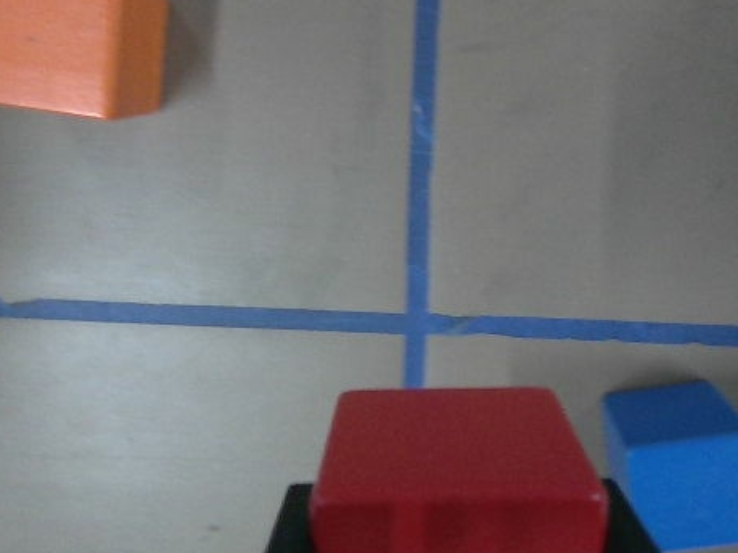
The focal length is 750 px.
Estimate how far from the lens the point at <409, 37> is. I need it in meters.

0.299 meters.

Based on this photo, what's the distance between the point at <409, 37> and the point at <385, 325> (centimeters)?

12.3 centimeters.

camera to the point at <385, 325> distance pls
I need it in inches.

13.1 inches.

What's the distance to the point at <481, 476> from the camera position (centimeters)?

13.1 centimeters.

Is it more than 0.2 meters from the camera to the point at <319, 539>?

No.

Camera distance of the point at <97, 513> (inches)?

14.6 inches.

